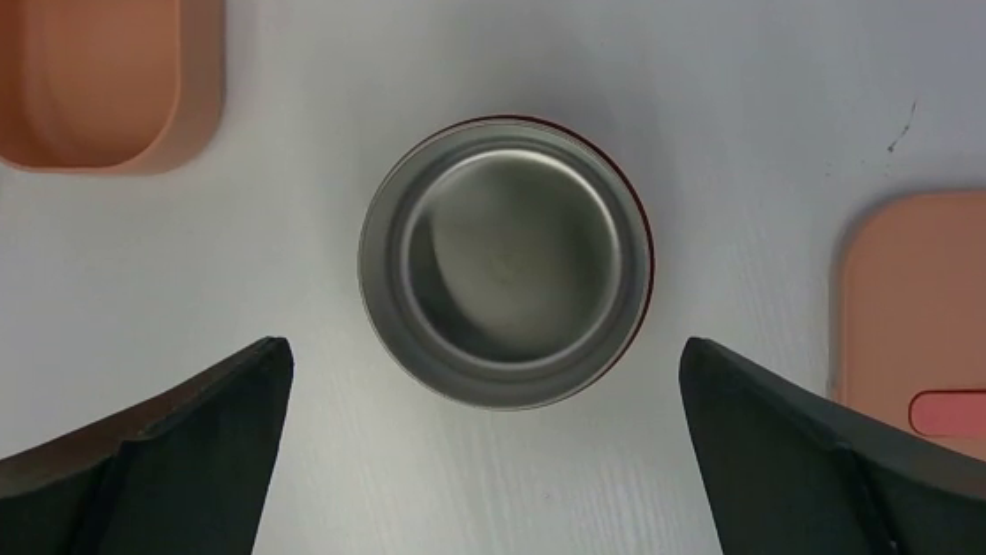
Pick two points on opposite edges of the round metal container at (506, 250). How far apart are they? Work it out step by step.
Physical span ≈ 11.2 cm
Opposite edges: (359, 262), (652, 262)
Span in the image = 652 - 359 = 293 px
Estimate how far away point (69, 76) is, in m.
0.32
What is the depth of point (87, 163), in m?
0.32
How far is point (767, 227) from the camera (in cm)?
30.1
